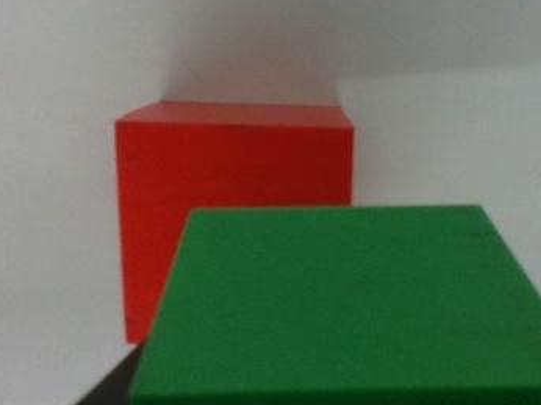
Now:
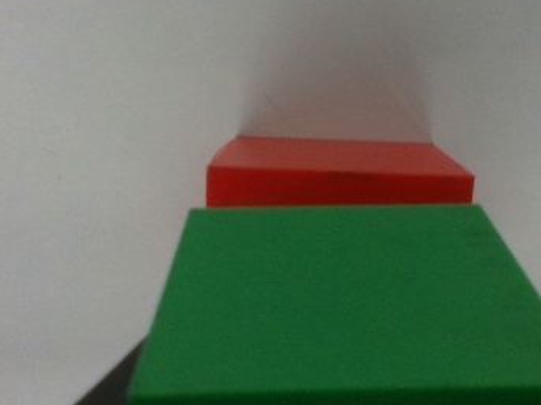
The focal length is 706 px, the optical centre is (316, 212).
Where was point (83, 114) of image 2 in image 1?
[16, 83]
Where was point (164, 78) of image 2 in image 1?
[90, 49]
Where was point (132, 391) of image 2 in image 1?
on the gripper
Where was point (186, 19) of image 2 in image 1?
out of view
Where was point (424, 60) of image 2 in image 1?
[329, 29]
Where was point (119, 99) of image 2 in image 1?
[49, 68]
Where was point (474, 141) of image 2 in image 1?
[378, 104]
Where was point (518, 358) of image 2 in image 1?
on the gripper
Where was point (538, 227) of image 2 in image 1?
[440, 182]
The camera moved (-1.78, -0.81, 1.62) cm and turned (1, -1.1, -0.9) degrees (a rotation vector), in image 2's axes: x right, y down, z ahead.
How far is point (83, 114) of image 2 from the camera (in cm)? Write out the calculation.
In image 1: (16, 83)
Lens distortion: small
Corrected for the turn = (16, 83) rotated by (-1, 1.1, 0.9) degrees = (35, 92)
Parallax in x = 35 - 83 = -48 px
Pixels from centre = 35 - 316 = -281 px
Depth = (focal length * move right - pixels from centre * move ahead) / parallax = (706 * (-1.78) - (-281) * 1.62) / (-48) = (-1256.68 - (-455.22)) / (-48) = -801.46 / (-48) = 16.7 cm
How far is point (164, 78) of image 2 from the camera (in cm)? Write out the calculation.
In image 1: (90, 49)
Lens distortion: small
Corrected for the turn = (90, 49) rotated by (-1, 1.1, 0.9) degrees = (108, 59)
Parallax in x = 108 - 164 = -56 px
Pixels from centre = 108 - 316 = -208 px
Depth = (focal length * move right - pixels from centre * move ahead) / parallax = (706 * (-1.78) - (-208) * 1.62) / (-56) = (-1256.68 - (-336.96)) / (-56) = -919.72 / (-56) = 16.4 cm
